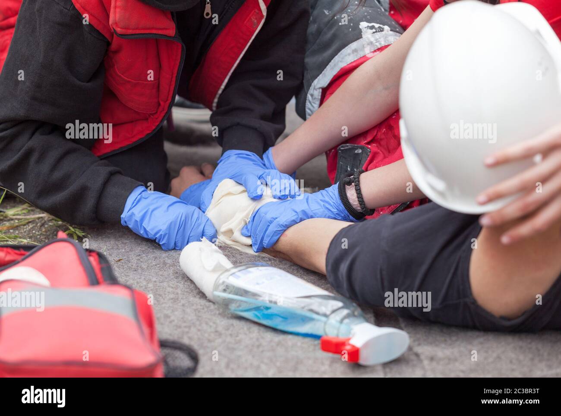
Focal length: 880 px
How far into the scene is the plastic bottle, counting from the camera (cm)? Round it. Just the number. 106
From the camera, how far is the blue latex glove near (293, 215) (cm)? Round it. Just the number. 126
How far away does the braided bracelet near (359, 196) sit from the point where this was shot (cm)? Round it. Just the number. 129
Which would the camera see as farther away: the point at (370, 183) or the bottle cap? point at (370, 183)
